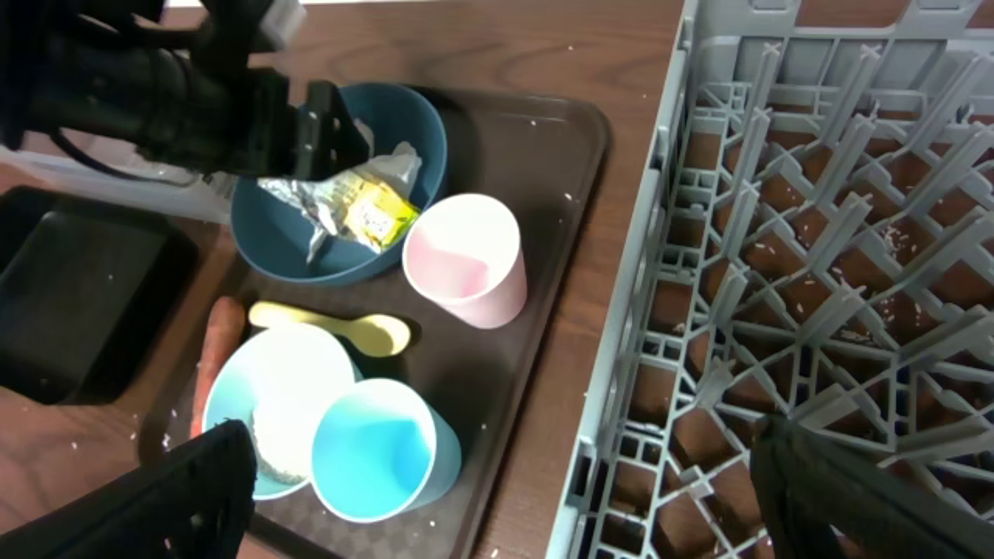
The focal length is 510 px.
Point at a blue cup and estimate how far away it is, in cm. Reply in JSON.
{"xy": [389, 452], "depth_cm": 34.9}
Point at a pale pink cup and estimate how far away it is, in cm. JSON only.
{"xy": [463, 261], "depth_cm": 36.4}
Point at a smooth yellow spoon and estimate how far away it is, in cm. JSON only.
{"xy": [378, 333], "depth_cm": 39.3}
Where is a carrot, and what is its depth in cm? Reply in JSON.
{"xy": [225, 320], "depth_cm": 41.8}
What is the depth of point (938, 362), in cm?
28.2
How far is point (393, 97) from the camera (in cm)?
45.5
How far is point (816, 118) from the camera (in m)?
0.369
